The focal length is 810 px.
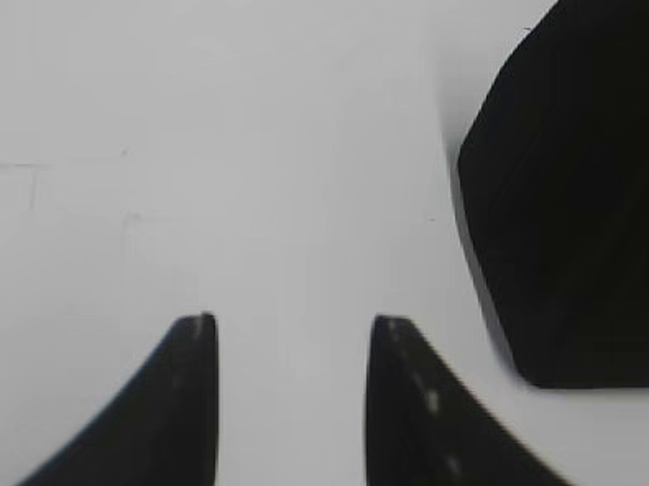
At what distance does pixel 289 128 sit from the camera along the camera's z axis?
481mm

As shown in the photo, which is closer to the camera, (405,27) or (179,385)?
(179,385)

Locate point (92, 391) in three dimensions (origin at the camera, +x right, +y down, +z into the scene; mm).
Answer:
(-108, 69, 382)

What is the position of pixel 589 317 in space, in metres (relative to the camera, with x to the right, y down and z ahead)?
(0.114, 0.032, 0.366)

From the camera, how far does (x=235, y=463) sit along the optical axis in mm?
375

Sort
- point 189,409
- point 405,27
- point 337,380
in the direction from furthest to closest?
point 405,27 > point 337,380 > point 189,409

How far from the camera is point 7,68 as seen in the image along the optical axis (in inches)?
18.79

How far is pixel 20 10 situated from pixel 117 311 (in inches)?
9.06

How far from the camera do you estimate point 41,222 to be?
42.5 centimetres

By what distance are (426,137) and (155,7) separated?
20.1 cm

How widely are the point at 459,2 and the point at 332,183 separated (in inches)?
7.59

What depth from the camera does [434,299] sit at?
432 millimetres

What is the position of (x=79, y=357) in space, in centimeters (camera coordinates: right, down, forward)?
(-11.7, 5.4, 38.9)

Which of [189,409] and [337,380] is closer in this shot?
[189,409]

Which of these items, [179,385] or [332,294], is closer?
[179,385]

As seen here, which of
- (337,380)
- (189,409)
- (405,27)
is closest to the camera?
(189,409)

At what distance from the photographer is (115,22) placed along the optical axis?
20.10 inches

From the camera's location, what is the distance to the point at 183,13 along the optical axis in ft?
1.714

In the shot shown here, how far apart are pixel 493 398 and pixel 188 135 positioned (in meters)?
0.221

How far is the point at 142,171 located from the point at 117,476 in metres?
0.382

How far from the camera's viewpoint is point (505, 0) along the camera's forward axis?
1.881 feet

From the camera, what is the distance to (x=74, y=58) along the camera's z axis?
19.23 inches

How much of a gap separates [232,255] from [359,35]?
0.193 m
